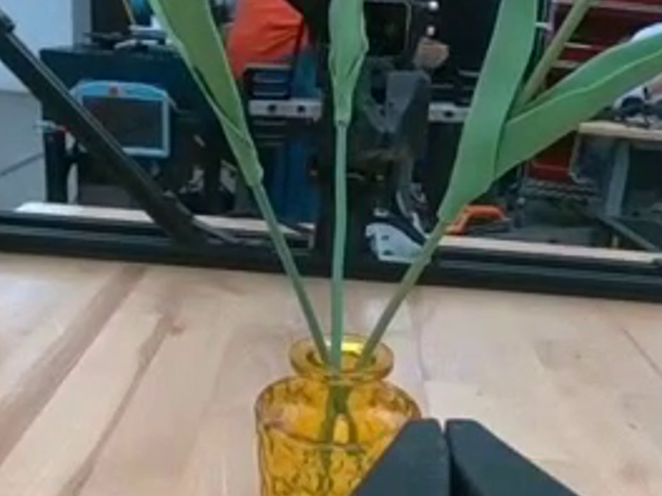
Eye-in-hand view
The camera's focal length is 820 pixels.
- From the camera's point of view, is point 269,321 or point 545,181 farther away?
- Farther: point 545,181
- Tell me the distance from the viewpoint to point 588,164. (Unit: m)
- 3.52 metres.
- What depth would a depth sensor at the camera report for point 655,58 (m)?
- It's roughly 0.27 metres from the lens.
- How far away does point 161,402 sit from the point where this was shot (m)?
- Roughly 0.50 metres.
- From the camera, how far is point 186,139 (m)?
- About 2.86 metres from the camera.
